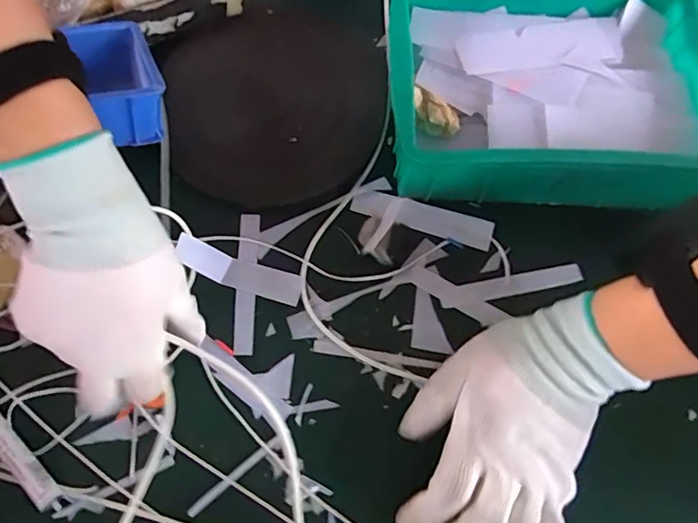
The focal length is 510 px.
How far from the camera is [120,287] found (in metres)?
0.260

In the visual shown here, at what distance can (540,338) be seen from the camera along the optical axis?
329 millimetres

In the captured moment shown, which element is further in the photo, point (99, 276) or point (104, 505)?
point (104, 505)

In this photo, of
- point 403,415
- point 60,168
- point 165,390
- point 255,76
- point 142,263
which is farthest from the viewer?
point 255,76

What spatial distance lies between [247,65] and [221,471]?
32.4 cm

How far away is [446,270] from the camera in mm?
397

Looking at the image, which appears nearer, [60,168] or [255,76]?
[60,168]

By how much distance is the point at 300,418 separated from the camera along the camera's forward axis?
0.347 meters

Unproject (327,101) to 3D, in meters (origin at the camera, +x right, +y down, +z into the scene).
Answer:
(-0.019, -0.138, 0.425)

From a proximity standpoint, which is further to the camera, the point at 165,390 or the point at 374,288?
the point at 374,288

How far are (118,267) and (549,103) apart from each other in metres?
0.320

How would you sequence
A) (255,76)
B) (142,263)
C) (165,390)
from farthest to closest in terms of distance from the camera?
(255,76), (165,390), (142,263)

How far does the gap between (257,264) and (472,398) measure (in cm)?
17.3

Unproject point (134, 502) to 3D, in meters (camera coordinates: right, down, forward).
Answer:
(-0.121, 0.135, 0.280)

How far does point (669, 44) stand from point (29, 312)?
0.502 meters

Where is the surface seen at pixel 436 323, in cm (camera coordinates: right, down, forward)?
(6.2, 4.4, 37.9)

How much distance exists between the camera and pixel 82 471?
31.7 centimetres

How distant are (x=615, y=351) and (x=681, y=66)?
9.97 inches

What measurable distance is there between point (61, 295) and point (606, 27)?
0.447 meters

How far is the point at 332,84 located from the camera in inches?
17.03

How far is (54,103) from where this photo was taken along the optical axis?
0.769 ft

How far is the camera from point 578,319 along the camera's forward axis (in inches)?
12.82

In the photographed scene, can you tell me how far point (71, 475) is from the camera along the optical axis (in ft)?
1.035
